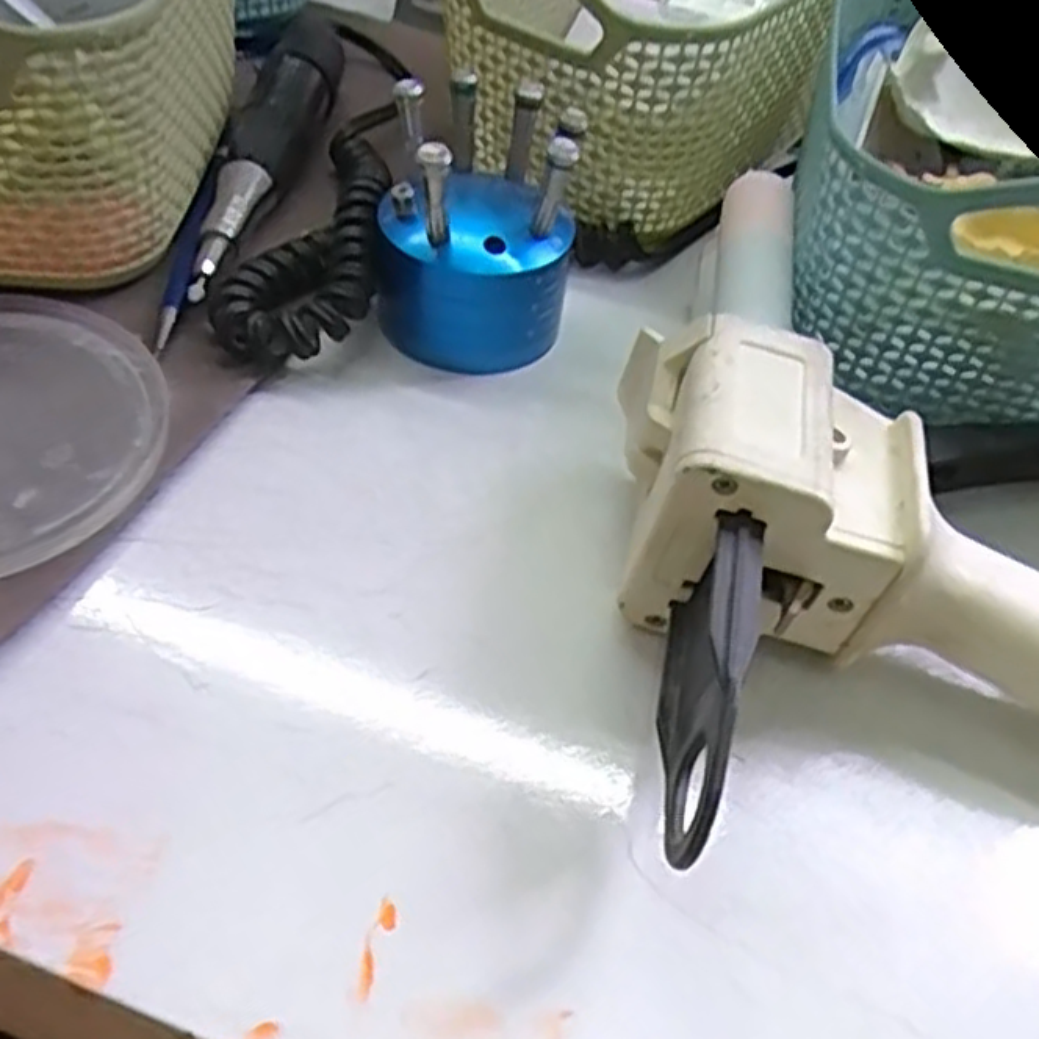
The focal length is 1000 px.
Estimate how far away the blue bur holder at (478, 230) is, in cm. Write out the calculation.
Endpoints: (472, 74), (470, 374)
True span ≈ 9.1 cm
Span in pixels = √((472 − 470)² + (374 − 74)²) = 300 px
Distance = focal length × true span / span in pixels = 1000 × 9.1 / 300 = 30.3 cm
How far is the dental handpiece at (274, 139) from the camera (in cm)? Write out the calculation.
Endpoints: (331, 23), (188, 298)
True span ≈ 11.0 cm
Span in pixels = √((331 − 188)² + (298 − 23)²) = 310 px
Distance = focal length × true span / span in pixels = 1000 × 11.0 / 310 = 35.5 cm
